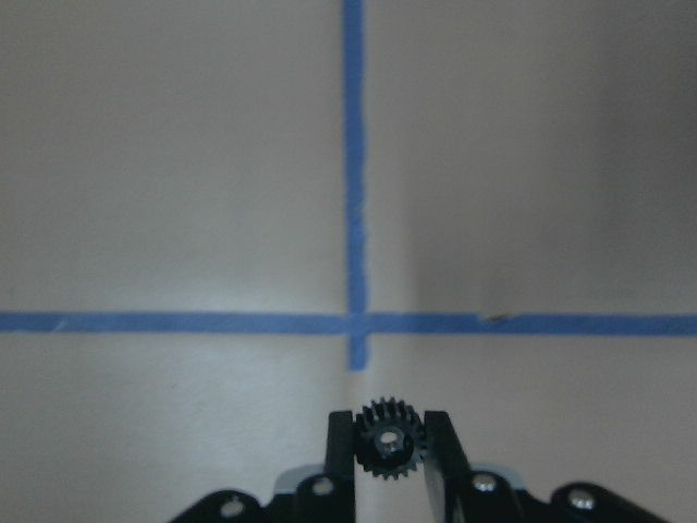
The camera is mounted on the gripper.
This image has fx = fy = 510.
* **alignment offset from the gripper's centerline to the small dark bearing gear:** 0.0cm right; 0.7cm up
